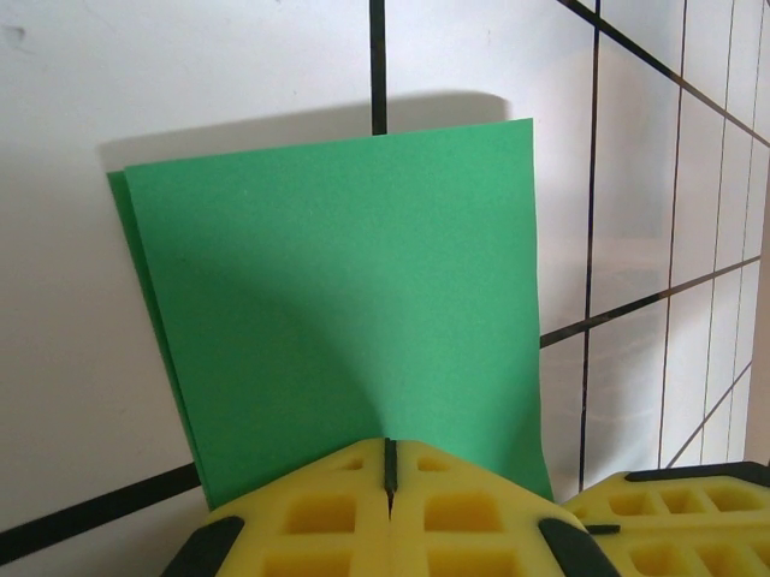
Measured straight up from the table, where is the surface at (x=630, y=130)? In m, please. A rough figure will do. Approximately 0.00 meters
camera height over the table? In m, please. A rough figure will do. Approximately 0.06 meters
